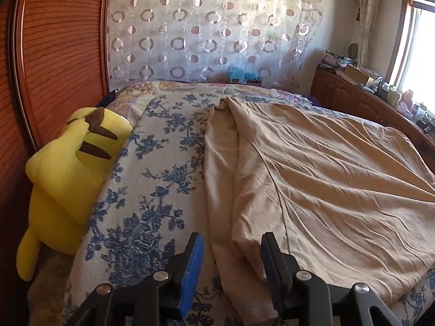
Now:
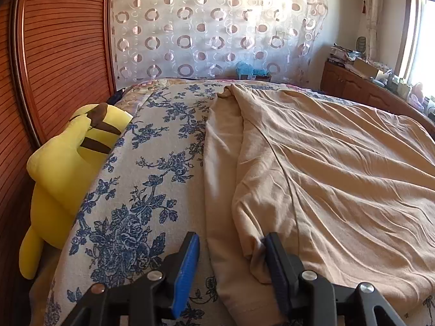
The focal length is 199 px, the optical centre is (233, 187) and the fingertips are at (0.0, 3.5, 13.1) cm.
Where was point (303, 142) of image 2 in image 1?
[293, 157]
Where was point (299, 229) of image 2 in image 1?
[288, 236]
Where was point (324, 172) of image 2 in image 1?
[310, 186]
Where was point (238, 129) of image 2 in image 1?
[234, 144]
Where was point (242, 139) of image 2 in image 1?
[238, 153]
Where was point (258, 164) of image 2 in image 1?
[253, 180]
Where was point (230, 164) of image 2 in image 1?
[229, 178]
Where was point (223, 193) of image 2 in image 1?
[223, 204]
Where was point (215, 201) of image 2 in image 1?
[216, 211]
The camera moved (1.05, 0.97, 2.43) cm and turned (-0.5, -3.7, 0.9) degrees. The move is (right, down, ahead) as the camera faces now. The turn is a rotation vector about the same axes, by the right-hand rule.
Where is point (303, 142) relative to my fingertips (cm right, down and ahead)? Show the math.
Match in image 1: (293, 157)
Lens distortion: too large to triangulate
Estimated depth ≈ 19.7 cm
Right of the camera ≈ 7.4 cm
Down from the camera ≈ -4.8 cm
Offset = (right, down, depth) - fingertips = (7.4, -4.8, 19.7) - (0.0, 3.5, 13.1) = (7.4, -8.3, 6.6) cm
Would closing now pinch that exact spot? no
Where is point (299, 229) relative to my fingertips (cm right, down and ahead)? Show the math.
Match in image 1: (288, 236)
Lens distortion: small
Without the rotation = (288, 236) rotated by (0.5, 3.7, -0.9) degrees = (303, 234)
Disparity in y = 234 - 229 = 5 px, too small to triangulate
Estimated depth ≈ 11.8 cm
Right of the camera ≈ 4.1 cm
Down from the camera ≈ 2.7 cm
Offset = (right, down, depth) - fingertips = (4.1, 2.7, 11.8) - (0.0, 3.5, 13.1) = (4.1, -0.8, -1.3) cm
Would closing now pinch that exact spot? maybe
